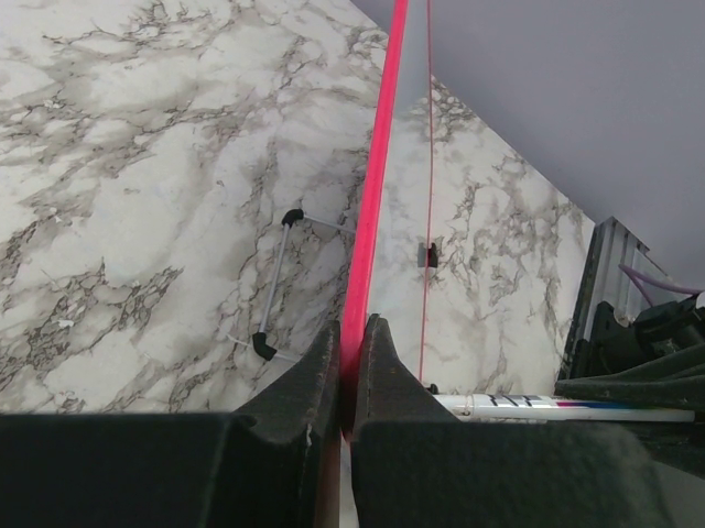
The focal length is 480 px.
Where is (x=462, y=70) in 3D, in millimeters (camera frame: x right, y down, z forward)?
(180, -316, 773)

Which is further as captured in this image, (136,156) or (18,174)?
(136,156)

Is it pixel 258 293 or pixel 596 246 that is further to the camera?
pixel 596 246

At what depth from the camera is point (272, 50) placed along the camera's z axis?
602 millimetres

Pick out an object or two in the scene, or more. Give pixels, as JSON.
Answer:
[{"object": "thin wire leg", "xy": [274, 281]}]

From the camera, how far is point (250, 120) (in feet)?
1.709

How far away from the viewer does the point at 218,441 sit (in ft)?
0.109

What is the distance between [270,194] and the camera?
1.583 feet

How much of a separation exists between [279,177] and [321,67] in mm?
219

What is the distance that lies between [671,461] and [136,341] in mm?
333

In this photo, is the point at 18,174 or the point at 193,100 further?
the point at 193,100

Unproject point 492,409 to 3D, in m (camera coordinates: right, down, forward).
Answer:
(0.059, 0.061, 0.197)

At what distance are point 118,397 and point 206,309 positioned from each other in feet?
0.300

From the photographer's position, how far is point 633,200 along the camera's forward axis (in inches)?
29.95

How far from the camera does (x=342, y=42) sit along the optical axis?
0.689 m

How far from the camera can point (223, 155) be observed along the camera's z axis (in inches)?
18.87

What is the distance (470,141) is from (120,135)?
19.14 inches

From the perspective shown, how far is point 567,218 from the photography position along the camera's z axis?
74.4 cm
